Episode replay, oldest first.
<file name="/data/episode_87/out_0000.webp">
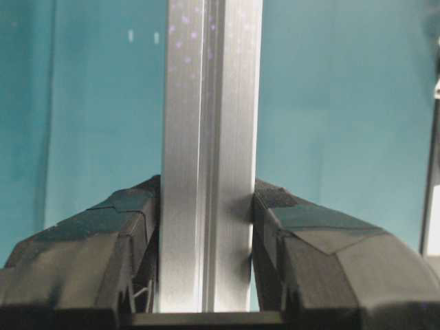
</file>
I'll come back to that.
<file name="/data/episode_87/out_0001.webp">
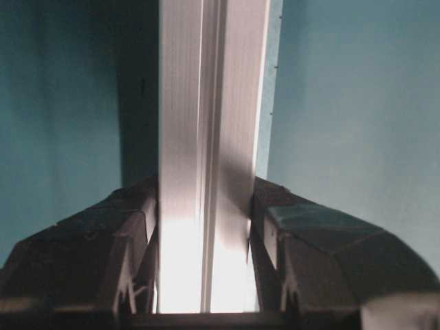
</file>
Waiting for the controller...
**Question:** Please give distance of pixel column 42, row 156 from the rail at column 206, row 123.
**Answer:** 94 millimetres

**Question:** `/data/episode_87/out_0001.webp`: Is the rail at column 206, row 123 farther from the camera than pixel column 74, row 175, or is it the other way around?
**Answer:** pixel column 74, row 175

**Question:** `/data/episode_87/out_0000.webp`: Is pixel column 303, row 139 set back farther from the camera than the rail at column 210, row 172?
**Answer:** yes

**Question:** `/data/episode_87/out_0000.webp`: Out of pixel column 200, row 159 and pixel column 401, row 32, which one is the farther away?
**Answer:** pixel column 401, row 32

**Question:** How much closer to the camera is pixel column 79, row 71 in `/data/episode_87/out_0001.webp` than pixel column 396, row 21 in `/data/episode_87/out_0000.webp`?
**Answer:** 370 millimetres

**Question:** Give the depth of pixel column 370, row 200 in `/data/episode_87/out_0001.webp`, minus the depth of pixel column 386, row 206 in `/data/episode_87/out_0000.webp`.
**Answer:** -353 millimetres

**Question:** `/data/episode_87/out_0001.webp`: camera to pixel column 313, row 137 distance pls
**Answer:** 200 millimetres

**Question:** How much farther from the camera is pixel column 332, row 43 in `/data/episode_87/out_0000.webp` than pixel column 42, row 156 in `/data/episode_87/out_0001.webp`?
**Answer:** 357 millimetres

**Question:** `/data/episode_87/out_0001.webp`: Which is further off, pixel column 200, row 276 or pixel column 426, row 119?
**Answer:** pixel column 426, row 119

